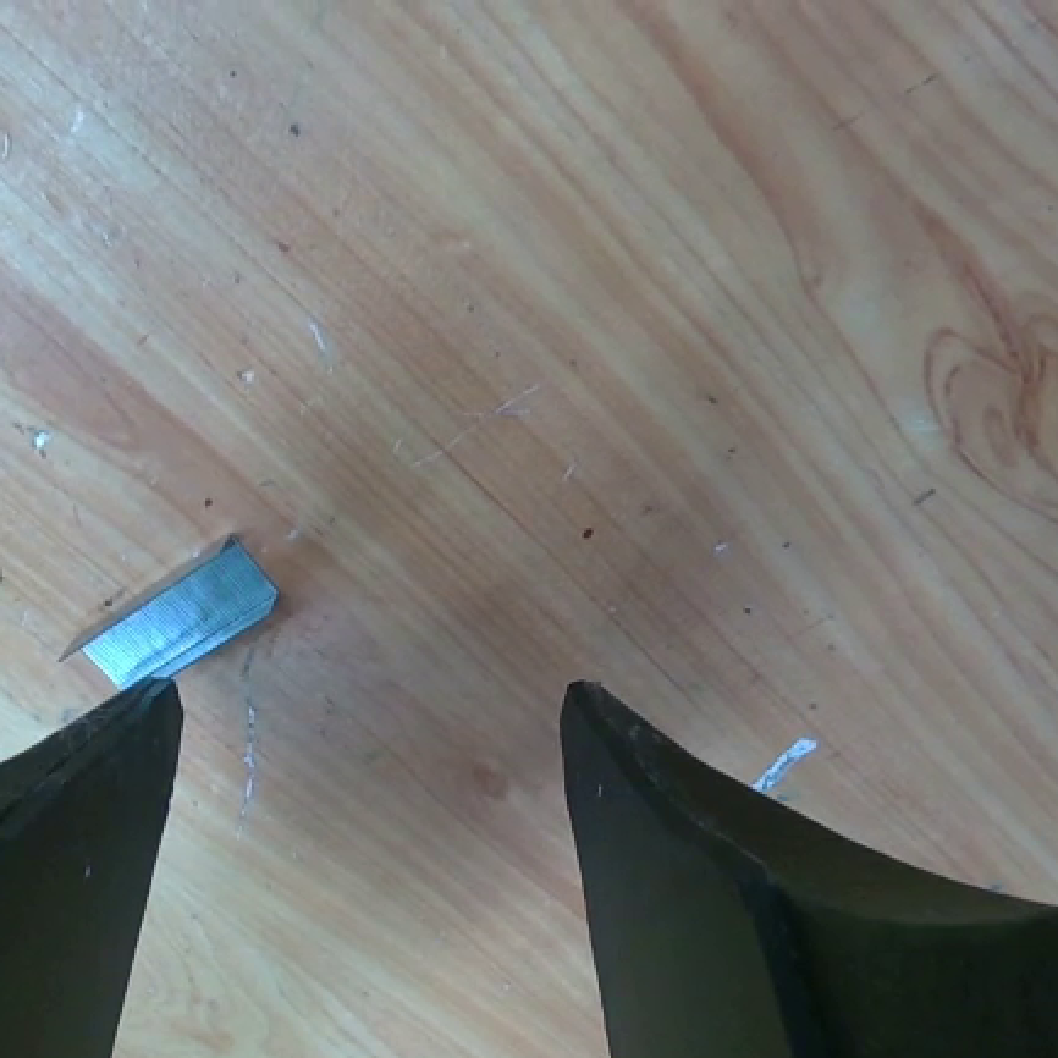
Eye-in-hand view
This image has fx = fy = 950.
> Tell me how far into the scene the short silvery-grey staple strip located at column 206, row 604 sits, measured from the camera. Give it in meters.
Looks like 0.154m.
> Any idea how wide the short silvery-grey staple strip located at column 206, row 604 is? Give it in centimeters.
1.3cm
